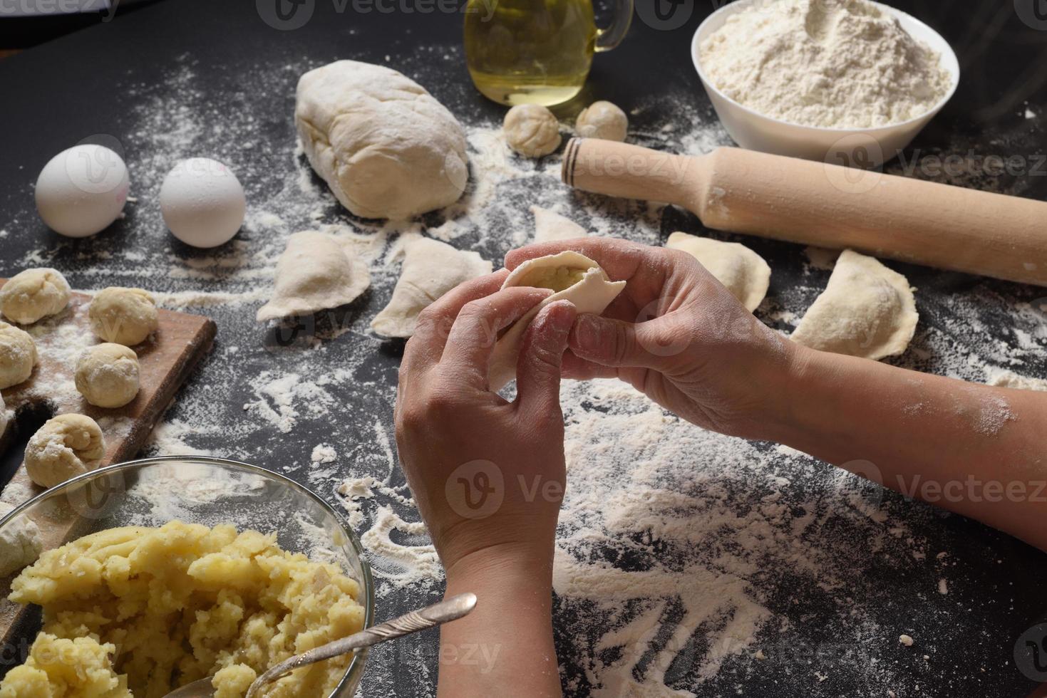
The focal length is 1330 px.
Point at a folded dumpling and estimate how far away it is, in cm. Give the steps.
Location: (861, 311)
Endpoints: (792, 334), (912, 293)
Size in the image = √((912 − 792)² + (334 − 293)²) = 127 px
True size ≈ 7.2 cm
Depth = focal length × true size / size in the image = 1330 × 7.2 / 127 = 75.4 cm
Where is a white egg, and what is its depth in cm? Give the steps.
Location: (82, 191)
Endpoints: (47, 224), (118, 155)
Size in the image = √((118 − 47)² + (224 − 155)²) = 99 px
True size ≈ 5.9 cm
Depth = focal length × true size / size in the image = 1330 × 5.9 / 99 = 79.3 cm
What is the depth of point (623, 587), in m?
0.644
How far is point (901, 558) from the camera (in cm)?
65.6
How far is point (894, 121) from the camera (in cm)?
83.7
